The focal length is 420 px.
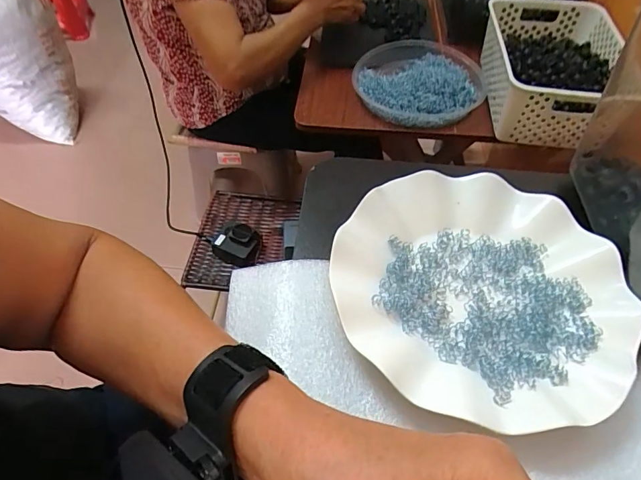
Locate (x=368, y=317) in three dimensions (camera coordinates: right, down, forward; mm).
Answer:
(29, 47, 255)

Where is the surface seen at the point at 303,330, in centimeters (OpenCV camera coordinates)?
(-1.1, 5.8, 26.8)

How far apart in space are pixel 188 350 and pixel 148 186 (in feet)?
5.488

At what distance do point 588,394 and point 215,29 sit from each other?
0.713m

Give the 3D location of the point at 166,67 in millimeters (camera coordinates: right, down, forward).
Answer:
(-320, -357, 879)

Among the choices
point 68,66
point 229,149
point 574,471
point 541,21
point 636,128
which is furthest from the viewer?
point 68,66

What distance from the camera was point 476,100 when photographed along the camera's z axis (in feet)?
2.524

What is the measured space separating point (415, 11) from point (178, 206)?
80.0 centimetres

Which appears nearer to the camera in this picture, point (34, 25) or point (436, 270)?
point (436, 270)

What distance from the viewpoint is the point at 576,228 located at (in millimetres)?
298

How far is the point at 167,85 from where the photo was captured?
3.015ft

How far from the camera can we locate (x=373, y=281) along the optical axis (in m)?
0.274

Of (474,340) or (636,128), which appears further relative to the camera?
(636,128)

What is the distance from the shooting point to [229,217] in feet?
3.002

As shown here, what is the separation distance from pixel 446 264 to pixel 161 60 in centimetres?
80.1

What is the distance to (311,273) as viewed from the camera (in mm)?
292

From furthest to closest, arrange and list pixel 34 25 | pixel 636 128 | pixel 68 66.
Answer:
pixel 68 66, pixel 34 25, pixel 636 128

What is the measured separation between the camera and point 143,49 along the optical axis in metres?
0.871

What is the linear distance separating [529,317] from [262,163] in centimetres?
88.3

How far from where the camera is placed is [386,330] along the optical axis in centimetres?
25.4

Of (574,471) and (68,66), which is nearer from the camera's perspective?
(574,471)

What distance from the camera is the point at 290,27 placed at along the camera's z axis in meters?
0.788

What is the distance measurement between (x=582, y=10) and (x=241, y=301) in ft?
2.968
